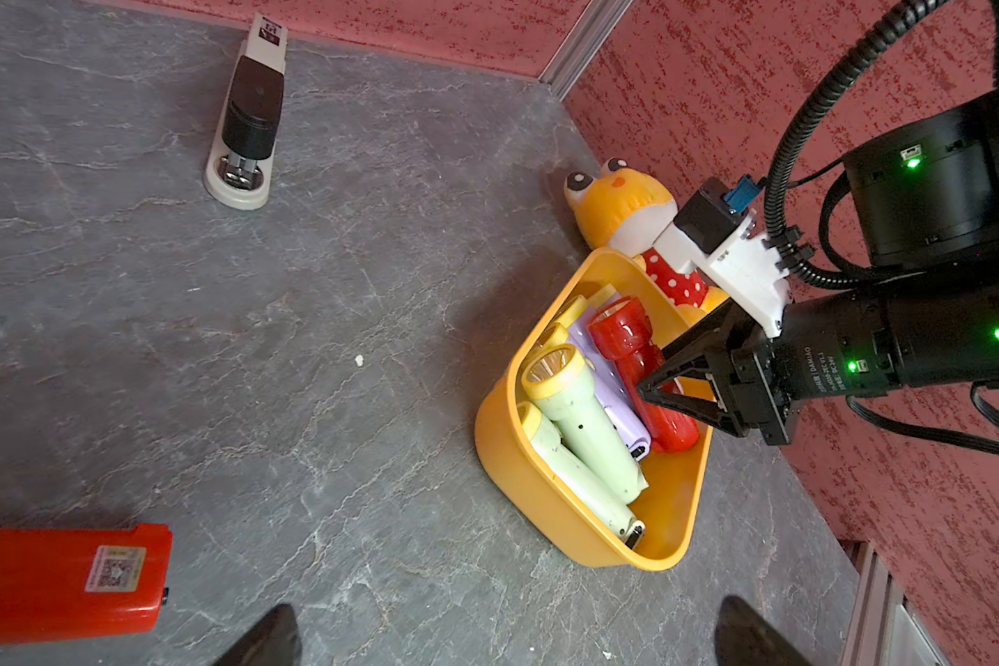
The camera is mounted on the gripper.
Input: Distance, please: fingertips to the red flashlight at (621,327).
1) 29.1cm
2) 80.3cm
3) 40.8cm
4) 57.2cm
Output: 1
Input: fingertips to the orange-yellow plastic tray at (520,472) under 10cm?
1) Yes
2) No
Output: 2
